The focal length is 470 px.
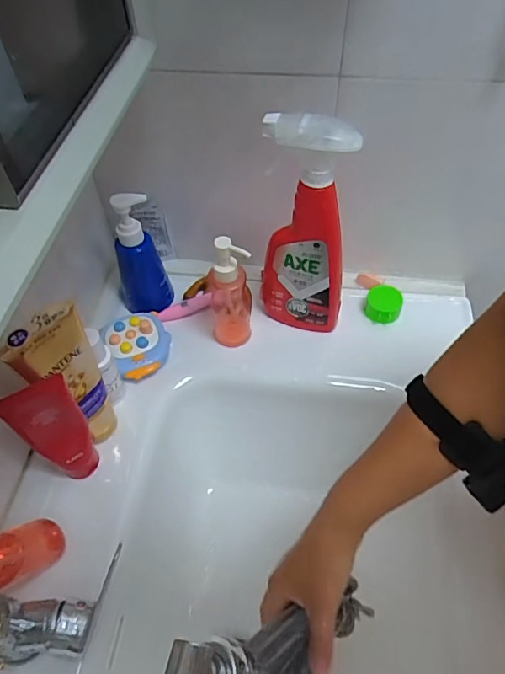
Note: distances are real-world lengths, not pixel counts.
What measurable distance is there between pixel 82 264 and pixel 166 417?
0.233 meters

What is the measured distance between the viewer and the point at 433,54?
1.587ft

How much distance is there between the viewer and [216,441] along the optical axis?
59.0 centimetres

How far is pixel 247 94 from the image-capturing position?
498mm

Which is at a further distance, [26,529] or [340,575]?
[26,529]

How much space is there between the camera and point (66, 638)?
0.384 metres

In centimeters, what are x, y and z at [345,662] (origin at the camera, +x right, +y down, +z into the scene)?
(9.0, 31.3, 45.5)

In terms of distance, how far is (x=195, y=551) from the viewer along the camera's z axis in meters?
0.577

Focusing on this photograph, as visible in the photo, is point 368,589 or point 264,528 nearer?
point 368,589

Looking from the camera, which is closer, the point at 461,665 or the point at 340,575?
the point at 340,575

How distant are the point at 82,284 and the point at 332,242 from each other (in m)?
0.336

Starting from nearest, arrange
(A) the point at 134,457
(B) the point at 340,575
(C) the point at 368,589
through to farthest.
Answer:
(B) the point at 340,575 → (C) the point at 368,589 → (A) the point at 134,457

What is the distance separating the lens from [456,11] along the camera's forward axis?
1.392ft

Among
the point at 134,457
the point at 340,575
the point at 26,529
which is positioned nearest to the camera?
the point at 340,575

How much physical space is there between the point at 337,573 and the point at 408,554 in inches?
6.01

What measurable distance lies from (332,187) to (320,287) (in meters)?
0.130

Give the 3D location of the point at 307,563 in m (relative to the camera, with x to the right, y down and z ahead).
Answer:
(0.047, 0.192, 0.401)

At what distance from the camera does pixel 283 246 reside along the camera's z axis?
0.524 metres

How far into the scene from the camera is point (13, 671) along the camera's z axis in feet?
1.302

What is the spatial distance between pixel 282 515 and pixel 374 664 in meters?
0.188

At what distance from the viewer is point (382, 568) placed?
1.627ft

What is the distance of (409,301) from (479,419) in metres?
0.303

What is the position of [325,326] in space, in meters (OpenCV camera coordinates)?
(0.093, -0.013, 0.606)
